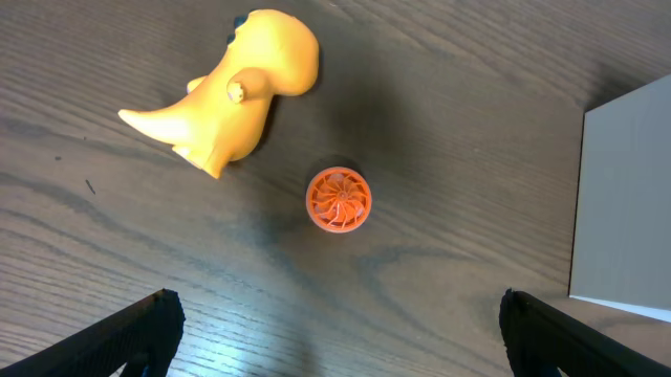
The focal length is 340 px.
lens-to-orange disc distance - 260 mm
the orange disc breadth - 51 mm
the yellow dinosaur toy depth value - 224 mm
